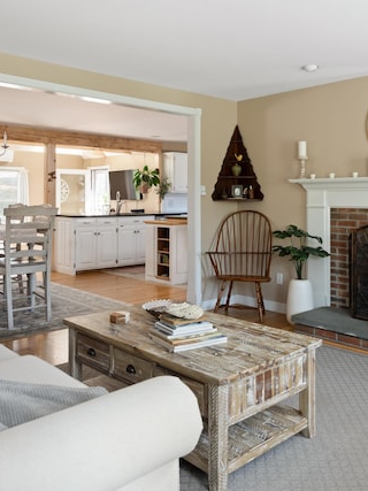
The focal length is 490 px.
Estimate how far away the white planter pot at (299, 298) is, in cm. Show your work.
Edges: (291, 279), (290, 322)
True span ≈ 39.3 cm
Span in pixels = √((291 - 290)² + (322 - 279)²) = 43 px
Depth = focal length · true span / span in pixels = 490 · 39.3 / 43 = 447.8 cm
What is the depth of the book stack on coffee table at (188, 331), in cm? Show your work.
Edges: (149, 331), (227, 340)
True span ≈ 37.3 cm
Span in pixels = √((227 - 149)² + (340 - 331)²) = 79 px
Depth = focal length · true span / span in pixels = 490 · 37.3 / 79 = 231.4 cm
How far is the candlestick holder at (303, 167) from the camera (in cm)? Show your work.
Edges: (303, 158), (303, 178)
True span ≈ 19.7 cm
Span in pixels = 178 - 158 = 20 px
Depth = focal length · true span / span in pixels = 490 · 19.7 / 20 = 482.6 cm
